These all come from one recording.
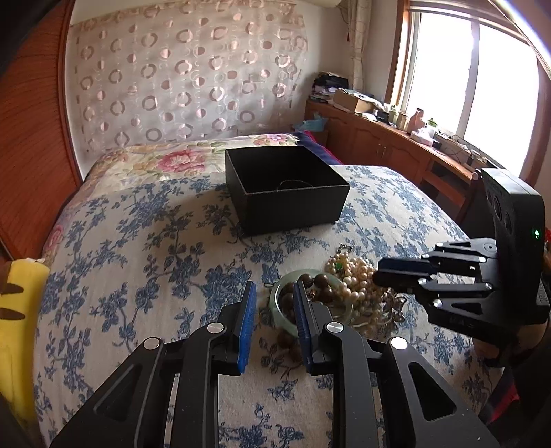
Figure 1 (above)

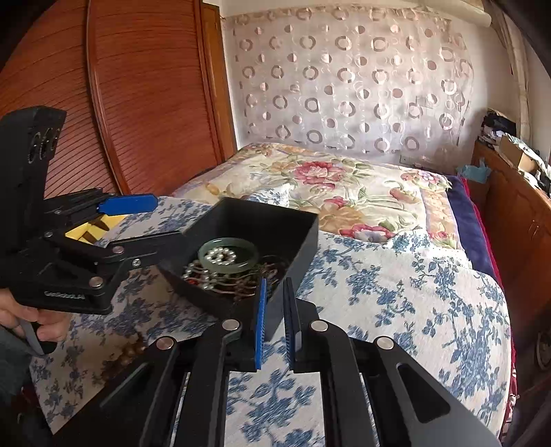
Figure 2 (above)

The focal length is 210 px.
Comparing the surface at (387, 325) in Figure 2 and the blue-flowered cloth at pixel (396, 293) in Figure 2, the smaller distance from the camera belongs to the surface at (387, 325) in Figure 2.
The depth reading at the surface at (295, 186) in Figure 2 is 38.8 inches.
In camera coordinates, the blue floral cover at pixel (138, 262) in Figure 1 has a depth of 7.6 inches.
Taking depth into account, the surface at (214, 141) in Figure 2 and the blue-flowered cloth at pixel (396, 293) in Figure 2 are 53.4 inches apart.
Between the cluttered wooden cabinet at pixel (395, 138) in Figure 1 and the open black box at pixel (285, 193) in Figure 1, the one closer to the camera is the open black box.
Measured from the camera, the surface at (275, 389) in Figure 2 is 5.5 inches away.
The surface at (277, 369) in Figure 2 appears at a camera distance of 6.1 inches.
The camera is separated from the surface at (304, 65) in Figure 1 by 65.7 inches.
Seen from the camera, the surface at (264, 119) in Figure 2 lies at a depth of 78.4 inches.
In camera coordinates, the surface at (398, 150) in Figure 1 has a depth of 47.7 inches.
